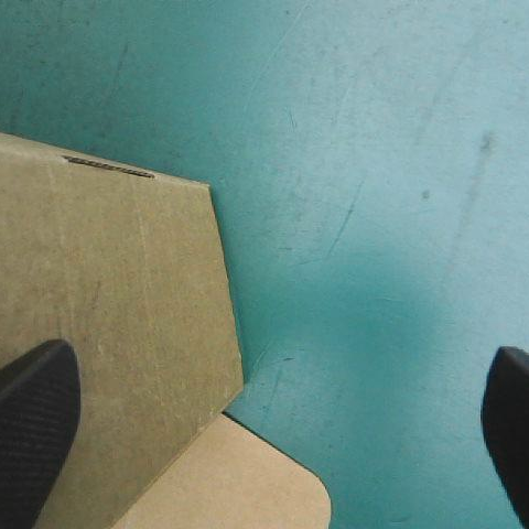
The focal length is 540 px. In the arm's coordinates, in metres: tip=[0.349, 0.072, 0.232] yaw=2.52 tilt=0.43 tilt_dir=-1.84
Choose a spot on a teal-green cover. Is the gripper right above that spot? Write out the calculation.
Teal-green cover: pixel (421, 165)
Spot straight below the gripper: (325, 317)
Offset right in the image ≈ 0.046 m
Offset up in the image ≈ 0.076 m
Image right, in the arm's axes = (cos(yaw), sin(yaw)) = (cos(2.52), sin(2.52)) = (-0.813, 0.582)
Image up, in the arm's axes = (-sin(yaw), cos(yaw)) = (-0.582, -0.813)
Move = offset right · image right + offset up · image up = 0.046 · (-0.813, 0.582) + 0.076 · (-0.582, -0.813) = (-0.082, -0.035) m
Target = tip + move = (0.349, 0.072) + (-0.082, -0.035) = (0.267, 0.037) m
Distance to move = √((-0.082)² + (-0.035)²) = 0.089 m
Lined up (within 0.02 m)? 0.089 ≥ 0.02, so no
